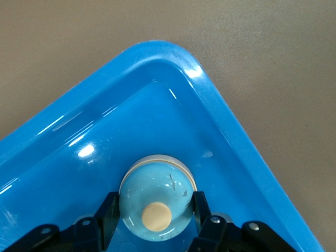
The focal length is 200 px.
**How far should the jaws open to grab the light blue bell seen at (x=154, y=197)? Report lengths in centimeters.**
Around 5.3 centimeters across.

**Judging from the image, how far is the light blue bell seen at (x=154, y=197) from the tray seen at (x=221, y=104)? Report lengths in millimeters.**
Around 77 millimeters, point to point.

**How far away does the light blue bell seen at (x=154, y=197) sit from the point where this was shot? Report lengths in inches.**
The light blue bell seen at (x=154, y=197) sits about 5.2 inches away.

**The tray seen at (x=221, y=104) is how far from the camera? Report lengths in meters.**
I'd estimate 0.140 meters.

